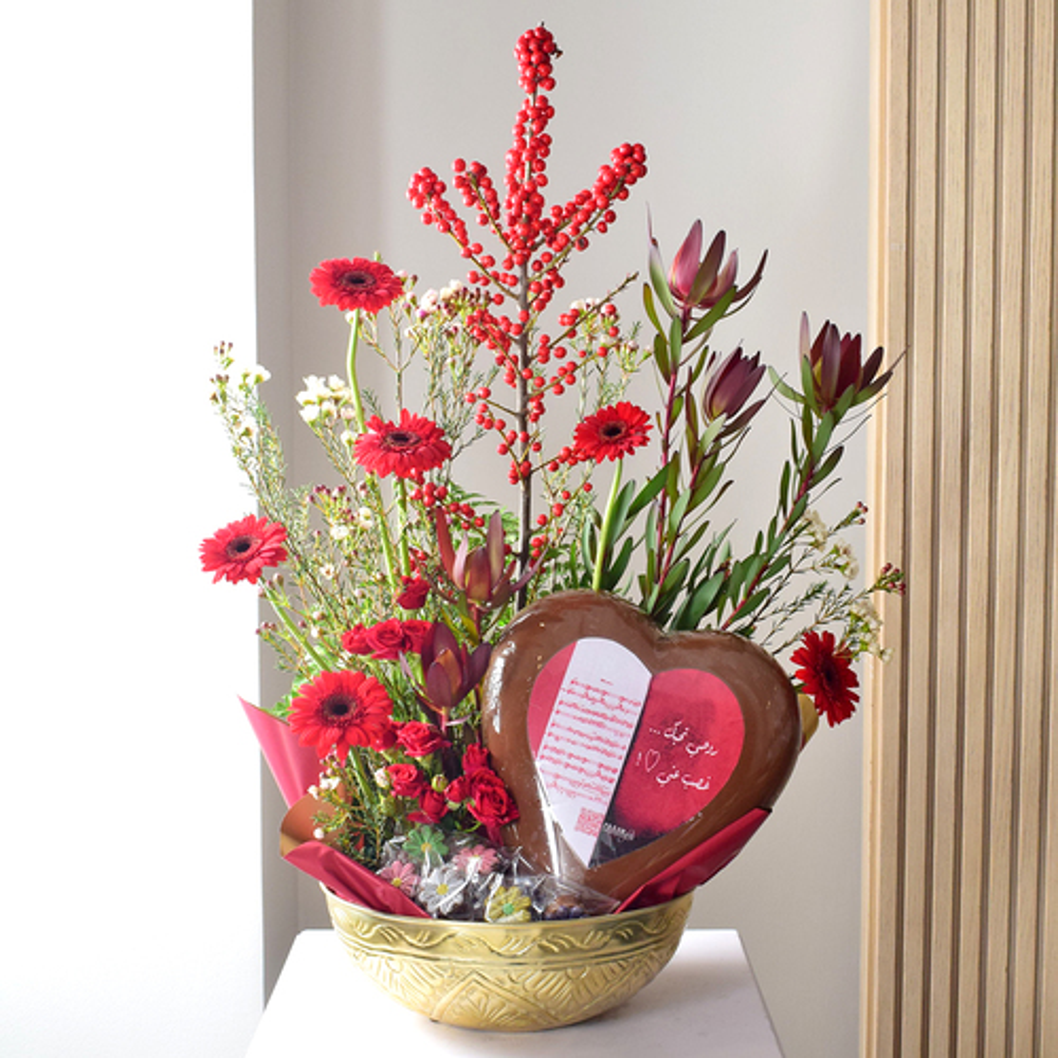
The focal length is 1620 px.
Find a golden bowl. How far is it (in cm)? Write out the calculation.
Position in the image: (511, 961)
Edge pixels: (358, 961), (671, 957)
Span in pixels = √((671 - 358)² + (961 - 957)²) = 313 px
True span ≈ 21.3 cm
Distance = focal length · true span / span in pixels = 1620 · 21.3 / 313 = 110.2 cm
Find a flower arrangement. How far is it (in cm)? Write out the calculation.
Position in the image: (475, 555)
Edge pixels: (322, 841), (697, 225)
Span in pixels = √((697 - 322)² + (841 - 225)²) = 721 px
True span ≈ 51.7 cm
Distance = focal length · true span / span in pixels = 1620 · 51.7 / 721 = 116.2 cm
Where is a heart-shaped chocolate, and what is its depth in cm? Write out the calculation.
Position in the image: (631, 737)
Edge pixels: (483, 720), (796, 754)
Span in pixels = √((796 - 483)² + (754 - 720)²) = 315 px
True span ≈ 21.7 cm
Distance = focal length · true span / span in pixels = 1620 · 21.7 / 315 = 111.6 cm
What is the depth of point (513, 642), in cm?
112.9
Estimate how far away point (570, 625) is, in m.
1.123
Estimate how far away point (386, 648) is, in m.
1.087
